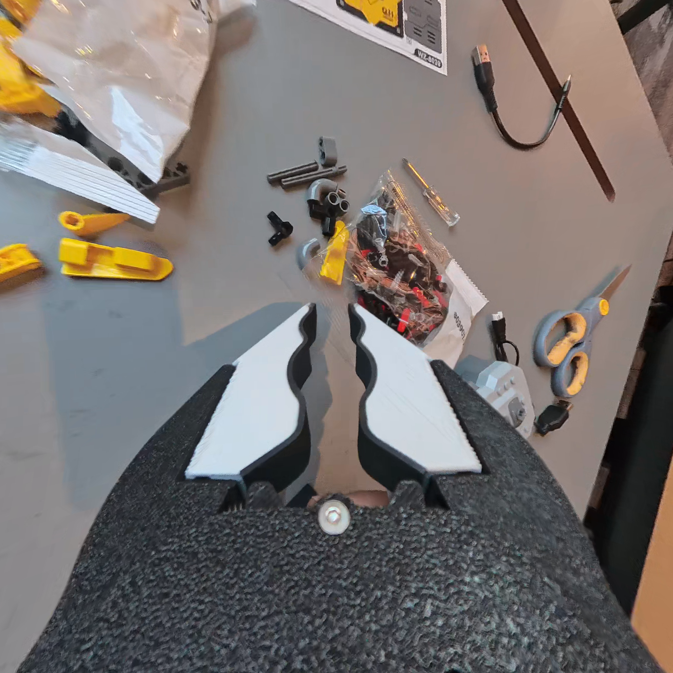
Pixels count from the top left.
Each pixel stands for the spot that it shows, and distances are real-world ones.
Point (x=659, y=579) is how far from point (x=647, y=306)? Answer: 313 mm
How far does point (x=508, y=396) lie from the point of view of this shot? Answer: 195 mm
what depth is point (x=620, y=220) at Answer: 340 mm
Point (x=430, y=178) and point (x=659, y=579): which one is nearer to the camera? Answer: Point (x=430, y=178)
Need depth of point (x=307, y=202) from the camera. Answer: 164 mm
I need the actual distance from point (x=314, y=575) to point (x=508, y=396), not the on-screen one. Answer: 194 mm
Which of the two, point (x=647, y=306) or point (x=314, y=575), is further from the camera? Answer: Point (x=647, y=306)
